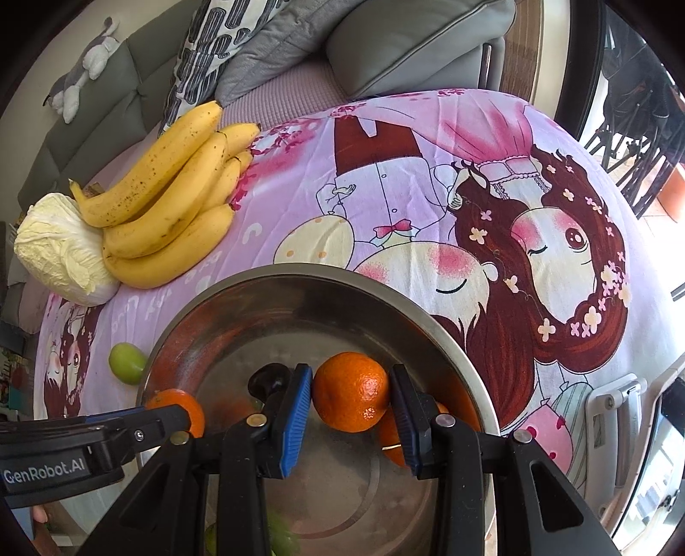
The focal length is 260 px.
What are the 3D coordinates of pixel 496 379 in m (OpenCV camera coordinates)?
(0.084, 0.044, 0.127)

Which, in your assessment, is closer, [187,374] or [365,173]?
[187,374]

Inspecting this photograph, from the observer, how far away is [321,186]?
0.702 feet

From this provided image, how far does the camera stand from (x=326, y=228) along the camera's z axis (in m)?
0.190

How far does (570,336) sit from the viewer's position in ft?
0.396

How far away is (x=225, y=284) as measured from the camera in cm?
15.5

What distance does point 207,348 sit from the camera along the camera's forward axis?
0.168 metres

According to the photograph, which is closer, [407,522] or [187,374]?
[407,522]

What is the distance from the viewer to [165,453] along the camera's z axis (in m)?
0.057

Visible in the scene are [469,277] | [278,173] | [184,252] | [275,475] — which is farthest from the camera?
[278,173]

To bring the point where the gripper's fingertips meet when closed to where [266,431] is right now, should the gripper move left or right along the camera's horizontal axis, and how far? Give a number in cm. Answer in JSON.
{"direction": "left", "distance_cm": 2.8}

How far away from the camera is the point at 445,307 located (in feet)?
0.487

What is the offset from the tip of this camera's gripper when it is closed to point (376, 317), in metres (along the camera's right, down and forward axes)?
(0.014, -0.028, 0.010)

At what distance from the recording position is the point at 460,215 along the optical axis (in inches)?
6.68

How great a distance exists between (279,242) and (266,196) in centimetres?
6.9

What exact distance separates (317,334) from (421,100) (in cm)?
29.9

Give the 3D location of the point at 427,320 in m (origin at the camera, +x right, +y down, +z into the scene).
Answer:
(0.038, 0.009, 0.121)

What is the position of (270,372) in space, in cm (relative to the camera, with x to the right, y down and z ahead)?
(-4.4, 4.1, 14.3)

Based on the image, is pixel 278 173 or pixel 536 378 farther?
pixel 278 173

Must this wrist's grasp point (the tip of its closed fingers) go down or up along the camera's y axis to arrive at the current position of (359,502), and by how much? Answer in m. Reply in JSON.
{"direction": "down", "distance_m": 0.081}

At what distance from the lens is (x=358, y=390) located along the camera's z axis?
0.104 m

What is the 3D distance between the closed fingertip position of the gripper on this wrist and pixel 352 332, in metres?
0.031

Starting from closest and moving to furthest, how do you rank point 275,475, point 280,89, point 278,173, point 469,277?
point 275,475, point 469,277, point 278,173, point 280,89

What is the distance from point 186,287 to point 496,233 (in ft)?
0.844

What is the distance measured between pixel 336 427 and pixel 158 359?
13.8 centimetres

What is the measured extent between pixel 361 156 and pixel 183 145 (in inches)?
6.34

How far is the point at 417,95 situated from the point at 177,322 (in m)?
0.363
